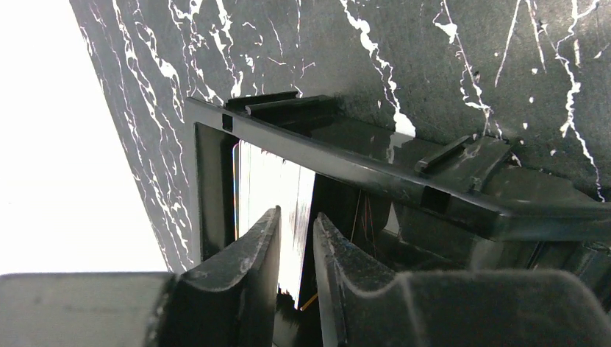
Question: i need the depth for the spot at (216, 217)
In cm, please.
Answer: Approx. 17.0 centimetres

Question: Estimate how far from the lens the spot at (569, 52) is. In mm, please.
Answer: Approx. 120 millimetres

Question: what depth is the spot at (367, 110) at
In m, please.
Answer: Approx. 0.179 metres

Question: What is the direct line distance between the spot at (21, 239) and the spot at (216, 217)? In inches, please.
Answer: Approx. 14.0 inches

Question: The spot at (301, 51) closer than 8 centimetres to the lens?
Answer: No

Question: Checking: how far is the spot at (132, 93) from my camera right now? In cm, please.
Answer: Approx. 36.2 centimetres

